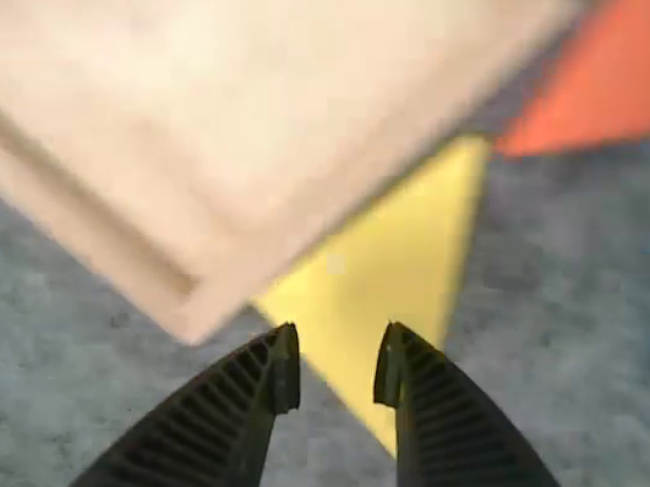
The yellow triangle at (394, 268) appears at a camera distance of 14.4 cm.
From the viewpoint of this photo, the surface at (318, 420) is 16.5 cm away.
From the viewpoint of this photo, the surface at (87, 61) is 12.5 cm away.
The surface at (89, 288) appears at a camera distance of 14.8 cm.
